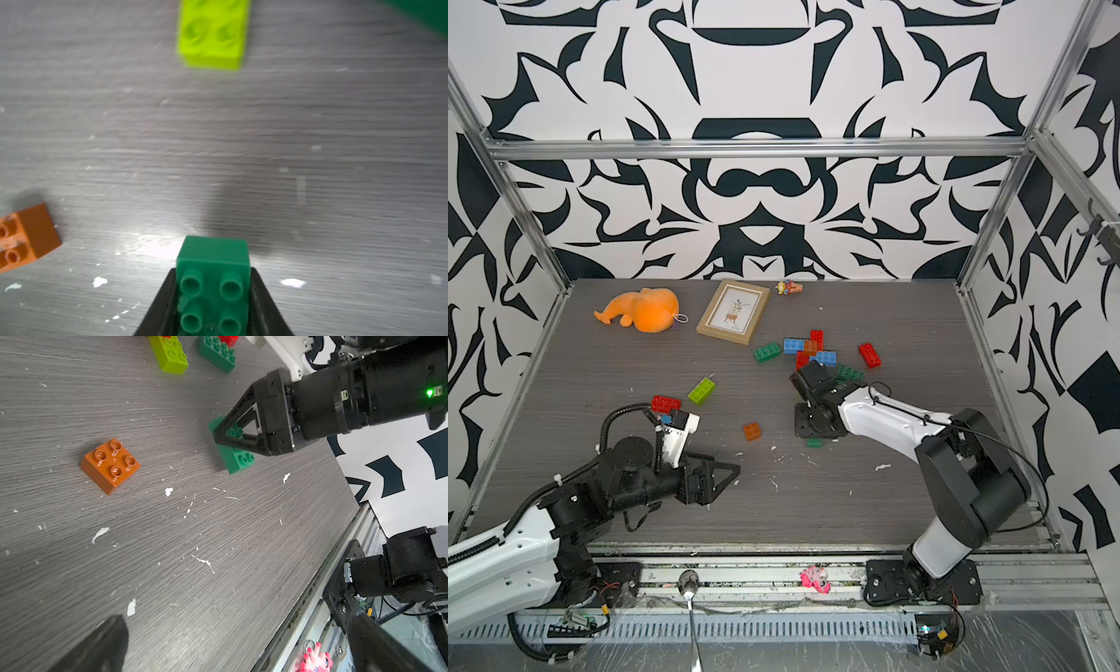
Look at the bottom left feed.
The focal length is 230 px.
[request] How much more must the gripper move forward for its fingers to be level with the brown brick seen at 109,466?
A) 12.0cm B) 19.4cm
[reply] A) 12.0cm
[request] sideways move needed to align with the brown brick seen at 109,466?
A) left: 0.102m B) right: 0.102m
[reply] A) left: 0.102m
